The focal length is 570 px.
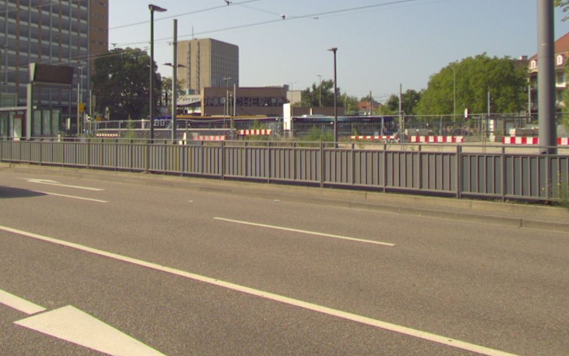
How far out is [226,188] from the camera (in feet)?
45.0

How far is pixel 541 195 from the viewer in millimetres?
9948

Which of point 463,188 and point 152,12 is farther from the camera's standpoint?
point 152,12

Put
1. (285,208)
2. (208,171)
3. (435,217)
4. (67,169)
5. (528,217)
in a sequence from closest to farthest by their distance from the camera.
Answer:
(528,217) → (435,217) → (285,208) → (208,171) → (67,169)

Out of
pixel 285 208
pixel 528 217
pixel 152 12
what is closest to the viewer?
pixel 528 217

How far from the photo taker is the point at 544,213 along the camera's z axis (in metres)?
9.82

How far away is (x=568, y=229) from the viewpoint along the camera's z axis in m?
9.20

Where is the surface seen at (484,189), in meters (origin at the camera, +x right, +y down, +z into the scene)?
(3.39, 0.16, 10.42)

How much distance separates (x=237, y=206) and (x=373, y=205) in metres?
2.57

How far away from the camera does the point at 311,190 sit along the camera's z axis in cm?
1238

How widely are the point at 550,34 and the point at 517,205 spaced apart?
279 centimetres

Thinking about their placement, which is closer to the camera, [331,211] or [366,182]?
[331,211]

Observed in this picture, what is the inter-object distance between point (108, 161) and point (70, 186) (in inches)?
77.1

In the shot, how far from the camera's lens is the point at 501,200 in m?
10.3

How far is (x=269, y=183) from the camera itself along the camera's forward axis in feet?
44.4

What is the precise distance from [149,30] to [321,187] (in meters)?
6.73

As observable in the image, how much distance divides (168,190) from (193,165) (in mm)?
907

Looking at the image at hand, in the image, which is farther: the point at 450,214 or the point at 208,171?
the point at 208,171

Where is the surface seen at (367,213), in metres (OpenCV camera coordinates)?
(1.47, 0.60, 10.76)

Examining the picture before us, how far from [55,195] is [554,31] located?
10.2 meters

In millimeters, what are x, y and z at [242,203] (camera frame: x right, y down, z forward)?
(-871, 498, 11662)

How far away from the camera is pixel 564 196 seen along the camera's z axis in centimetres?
965

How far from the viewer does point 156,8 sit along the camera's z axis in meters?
15.4
